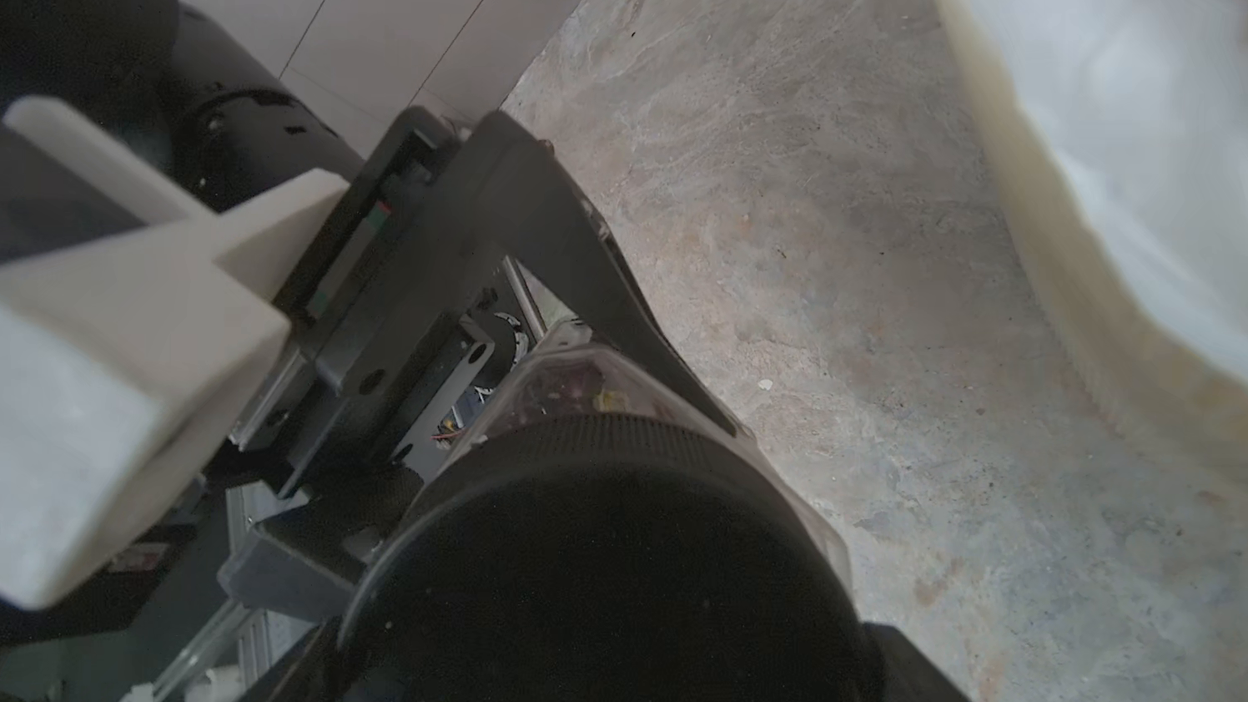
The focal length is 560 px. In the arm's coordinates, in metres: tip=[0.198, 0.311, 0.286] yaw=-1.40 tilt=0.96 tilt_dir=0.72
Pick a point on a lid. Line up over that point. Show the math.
Lid: pixel (604, 582)
Where the gripper would land: (604, 651)
Error right in the picture ≈ 0.013 m
Error up in the picture ≈ 0.012 m
Picture right, in the arm's axes = (cos(yaw), sin(yaw)) = (cos(-1.40), sin(-1.40)) = (0.170, -0.985)
Picture up, in the arm's axes = (-sin(yaw), cos(yaw)) = (0.985, 0.170)
Move = error right × picture right + error up × picture up = 0.013 × (0.170, -0.985) + 0.012 × (0.985, 0.170) = (0.014, -0.011) m
Goal = tip + move = (0.198, 0.311) + (0.014, -0.011) = (0.212, 0.300) m
Distance to move = √(0.014² + (-0.011)²) = 0.018 m
Already lined up (within 0.02 m)? 0.018 < 0.02, so yes
